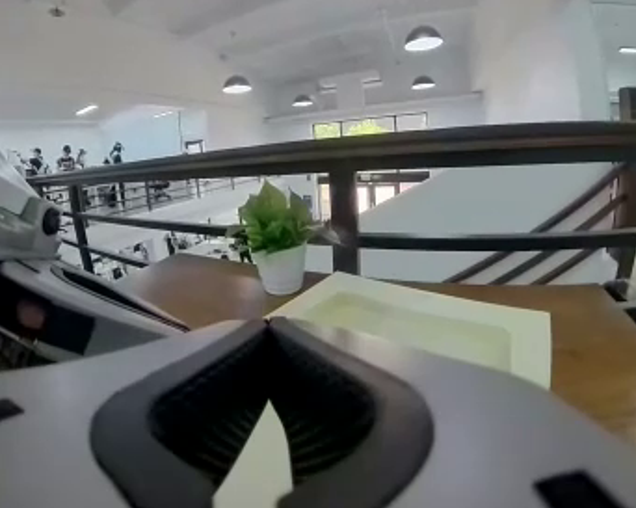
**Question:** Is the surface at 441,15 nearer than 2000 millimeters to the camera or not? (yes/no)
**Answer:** No.

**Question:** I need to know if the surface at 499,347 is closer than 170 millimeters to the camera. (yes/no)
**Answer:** No.

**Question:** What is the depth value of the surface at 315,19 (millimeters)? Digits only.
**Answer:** 3660

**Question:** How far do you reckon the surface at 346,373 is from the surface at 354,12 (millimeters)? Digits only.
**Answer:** 5214

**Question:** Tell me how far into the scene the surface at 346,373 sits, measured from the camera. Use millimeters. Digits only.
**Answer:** 79

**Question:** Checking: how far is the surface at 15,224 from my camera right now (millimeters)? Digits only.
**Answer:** 94

